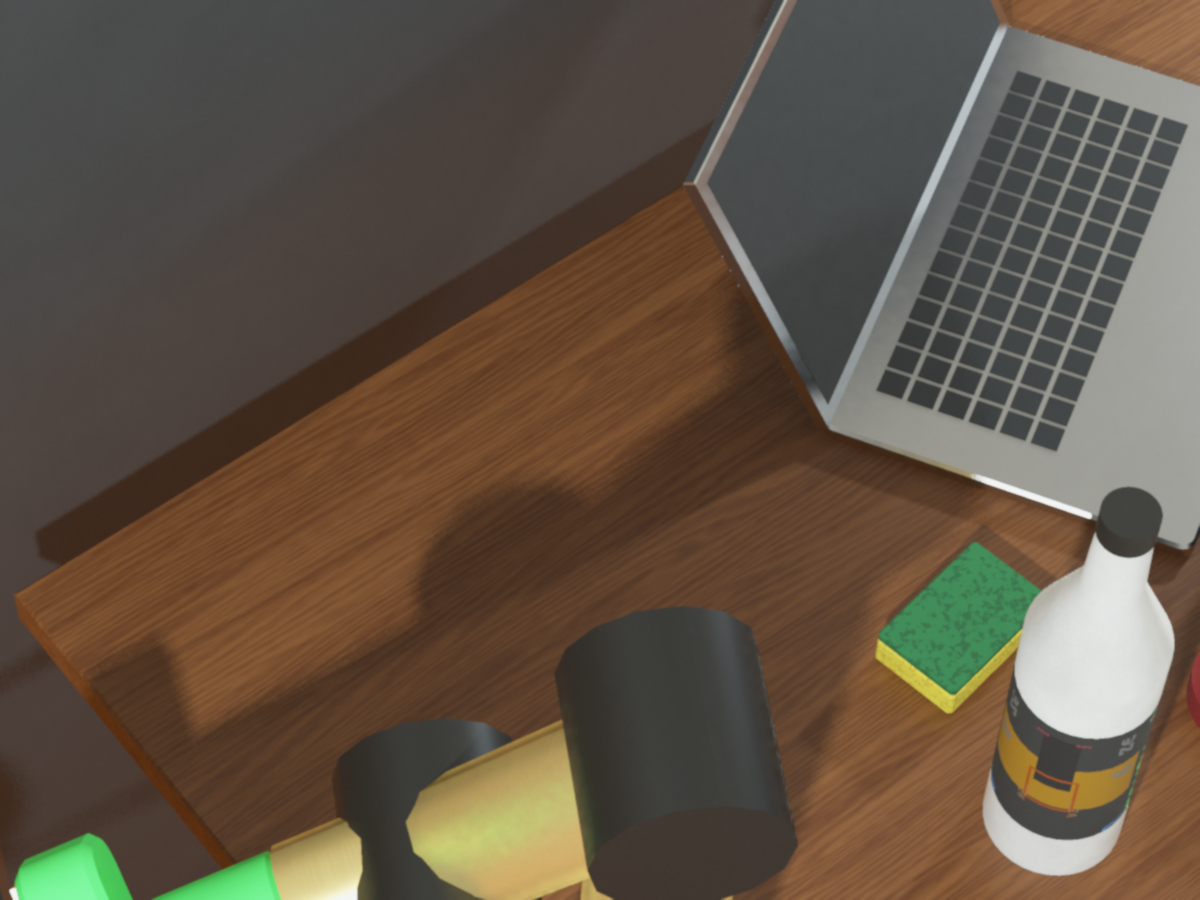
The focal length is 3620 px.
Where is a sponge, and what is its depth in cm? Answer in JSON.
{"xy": [958, 627], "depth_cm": 200.9}
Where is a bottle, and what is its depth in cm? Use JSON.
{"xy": [1082, 699], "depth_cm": 180.0}
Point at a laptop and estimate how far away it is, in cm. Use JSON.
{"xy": [971, 248], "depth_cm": 217.5}
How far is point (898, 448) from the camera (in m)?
2.09
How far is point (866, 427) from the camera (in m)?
2.10
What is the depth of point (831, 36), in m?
2.09
